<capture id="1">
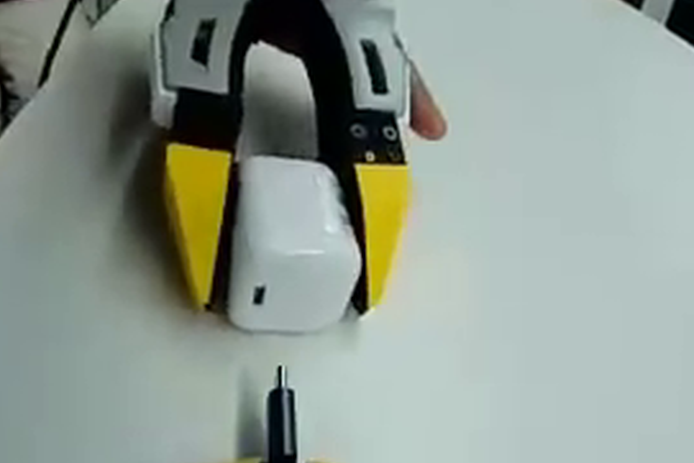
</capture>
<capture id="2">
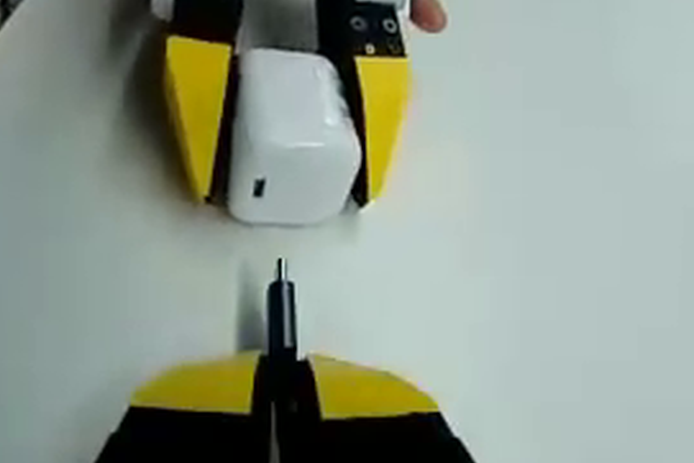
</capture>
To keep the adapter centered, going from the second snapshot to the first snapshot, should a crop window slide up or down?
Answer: Down.
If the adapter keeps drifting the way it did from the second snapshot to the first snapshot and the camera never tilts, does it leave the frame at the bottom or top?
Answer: Bottom.
